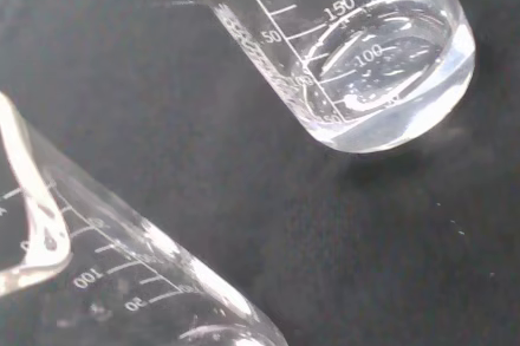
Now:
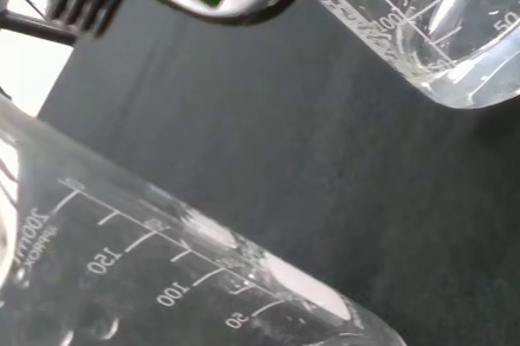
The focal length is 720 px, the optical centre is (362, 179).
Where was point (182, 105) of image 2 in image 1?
[38, 77]
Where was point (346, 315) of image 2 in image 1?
[248, 311]
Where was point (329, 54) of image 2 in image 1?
[212, 68]
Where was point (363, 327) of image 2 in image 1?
[259, 321]
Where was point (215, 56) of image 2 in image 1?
[79, 34]
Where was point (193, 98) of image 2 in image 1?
[52, 72]
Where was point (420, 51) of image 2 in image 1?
[318, 104]
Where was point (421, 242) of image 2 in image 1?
[297, 255]
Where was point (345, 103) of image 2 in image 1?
[228, 119]
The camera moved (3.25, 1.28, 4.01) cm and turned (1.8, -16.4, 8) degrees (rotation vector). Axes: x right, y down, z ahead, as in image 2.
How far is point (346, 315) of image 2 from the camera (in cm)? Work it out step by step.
Match in image 1: (248, 311)
Lens distortion: small
Without the rotation = (248, 311) rotated by (-1.8, 16.4, -8) degrees = (476, 335)
Disparity in x = 476 - 346 = 130 px
Pixels from centre = 476 - 362 = 114 px
Depth = (focal length × move right - pixels from centre × move ahead) / disparity = (720 × 3.25 - 114 × 4.01) / 130 = (2340 - 457.14) / 130 = 1882.86 / 130 = 14.5 cm
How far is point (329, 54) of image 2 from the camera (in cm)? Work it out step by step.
Match in image 1: (212, 68)
Lens distortion: small
Without the rotation = (212, 68) rotated by (-1.8, 16.4, -8) degrees = (408, 100)
Disparity in x = 408 - 329 = 79 px
Pixels from centre = 408 - 362 = 46 px
Depth = (focal length × move right - pixels from centre × move ahead) / disparity = (720 × 3.25 - 46 × 4.01) / 79 = (2340 - 184.46) / 79 = 2155.54 / 79 = 27.3 cm
